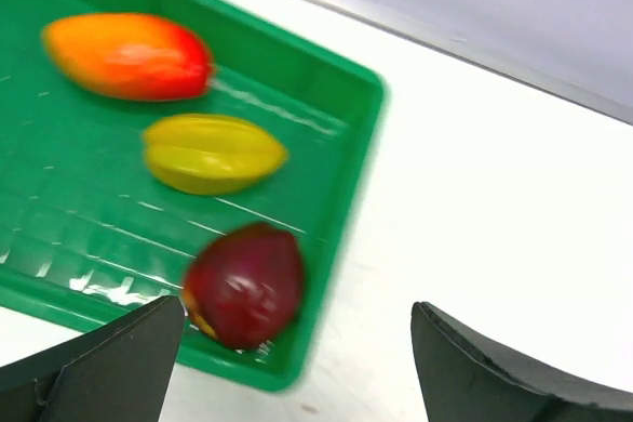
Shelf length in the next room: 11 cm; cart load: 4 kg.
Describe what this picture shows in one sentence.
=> A green tray holding an orange-red fruit, a yellow ridged fruit and a dark red fruit sits on a white surface, with two dark gripper fingers at the bottom of the view.
Relative to where the hand is now, is the tray at x=30, y=223 left or right?
=> Left
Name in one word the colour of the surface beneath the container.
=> White
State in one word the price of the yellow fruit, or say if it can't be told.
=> Unknown
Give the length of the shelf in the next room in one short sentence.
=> The shelf in the next room is 11 cm long.
